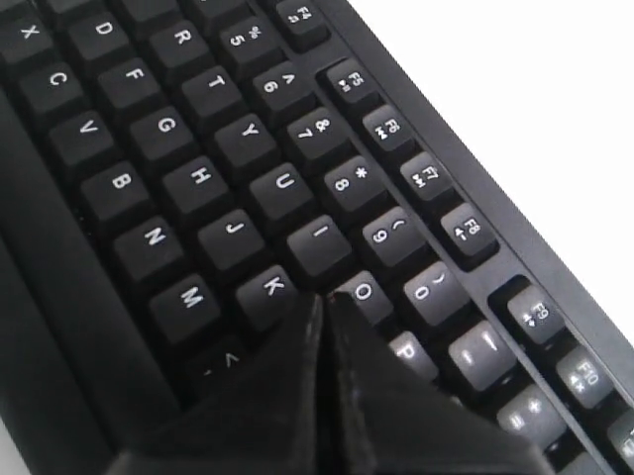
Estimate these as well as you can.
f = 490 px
Operator: Of the surface at (499, 92) and the surface at (618, 425), which sits deeper in the scene?
Robot: The surface at (499, 92)
Operator: Is the surface at (505, 421) in front of the surface at (526, 75), as seen from the camera? Return a boolean.
Robot: True
Operator: Less than 0.2 m from the camera: is that where the surface at (311, 233) is? Return a boolean.
Robot: True
Operator: So how far away from us is the keyboard at (198, 178) in this picture in m?
Robot: 0.136 m
Operator: How far away does the surface at (161, 98) sit from the point where this was shot in m?
Robot: 0.144 m
Operator: Give me the range from the camera to the surface at (283, 192). I need it in m.
Robot: 0.137 m
Operator: The surface at (526, 75) to the keyboard at (198, 178), how far in m?
Robot: 0.135 m
